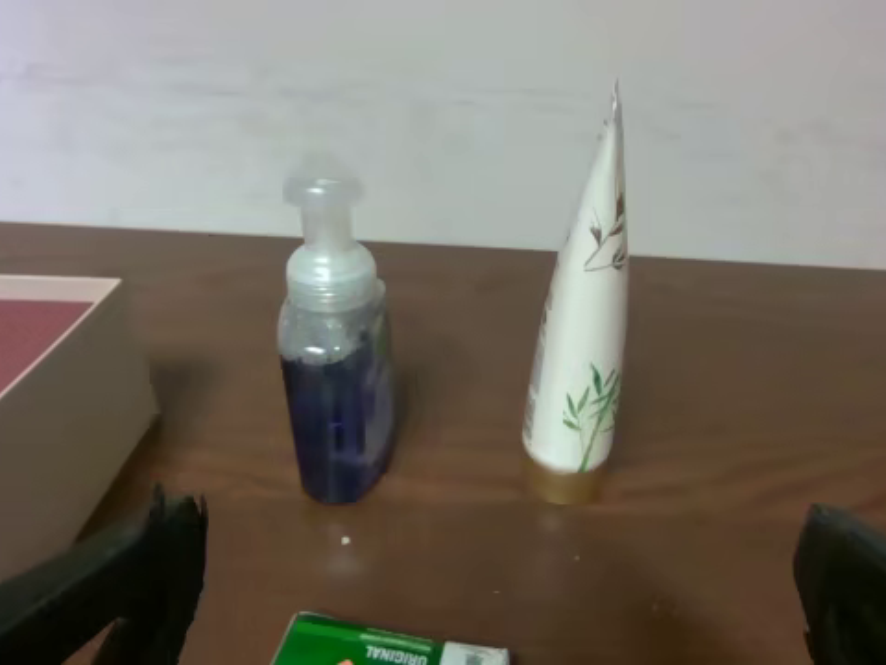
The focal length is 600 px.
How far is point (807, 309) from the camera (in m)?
0.538
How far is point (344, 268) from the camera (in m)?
0.275
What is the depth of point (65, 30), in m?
0.514
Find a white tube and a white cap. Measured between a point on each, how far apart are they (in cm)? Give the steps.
White tube: at (574, 381), depth: about 27.7 cm
White cap: at (329, 266), depth: about 27.1 cm
Difference across the image: about 12.3 cm
Depth difference = 27.7 - 27.1 = 0.6 cm
Straight-line distance = sqrt(difference across the image^2 + depth difference^2) = sqrt(12.3^2 + 0.6^2) = 12.3 cm
